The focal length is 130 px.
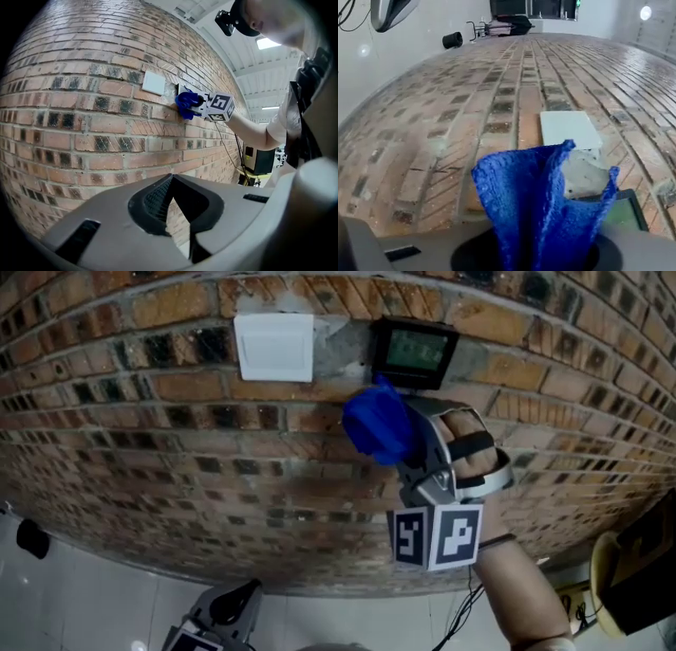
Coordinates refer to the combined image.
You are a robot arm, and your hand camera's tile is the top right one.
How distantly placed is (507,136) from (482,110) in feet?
0.360

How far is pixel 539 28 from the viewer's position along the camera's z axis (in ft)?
10.419

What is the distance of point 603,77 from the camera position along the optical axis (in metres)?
0.361

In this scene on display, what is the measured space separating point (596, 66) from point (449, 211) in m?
0.693

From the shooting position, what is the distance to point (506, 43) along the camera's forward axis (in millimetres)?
1272

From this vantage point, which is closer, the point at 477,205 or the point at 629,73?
the point at 477,205

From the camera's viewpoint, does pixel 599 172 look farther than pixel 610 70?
No

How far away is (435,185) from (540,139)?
0.165 metres

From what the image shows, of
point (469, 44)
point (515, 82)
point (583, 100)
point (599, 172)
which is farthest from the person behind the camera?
point (469, 44)

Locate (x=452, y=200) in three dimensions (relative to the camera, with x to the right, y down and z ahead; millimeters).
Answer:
(-71, 77, 151)

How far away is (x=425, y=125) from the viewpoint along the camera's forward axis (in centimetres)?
29.4

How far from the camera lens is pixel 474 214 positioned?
0.133 metres

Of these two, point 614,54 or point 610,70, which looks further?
point 614,54

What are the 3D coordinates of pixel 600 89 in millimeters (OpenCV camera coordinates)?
(252, -138, 294)

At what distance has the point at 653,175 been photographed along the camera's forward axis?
0.331 ft

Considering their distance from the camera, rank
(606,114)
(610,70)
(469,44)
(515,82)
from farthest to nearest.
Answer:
(469,44) → (610,70) → (515,82) → (606,114)

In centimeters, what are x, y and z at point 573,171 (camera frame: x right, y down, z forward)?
(8.1, 4.5, 14.4)

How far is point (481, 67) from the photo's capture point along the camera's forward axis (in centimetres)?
59.0

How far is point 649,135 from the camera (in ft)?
0.493

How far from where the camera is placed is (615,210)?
0.086 metres

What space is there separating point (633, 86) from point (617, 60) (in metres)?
0.469

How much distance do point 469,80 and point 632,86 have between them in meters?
0.567

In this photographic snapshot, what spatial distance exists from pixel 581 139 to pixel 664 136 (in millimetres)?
198
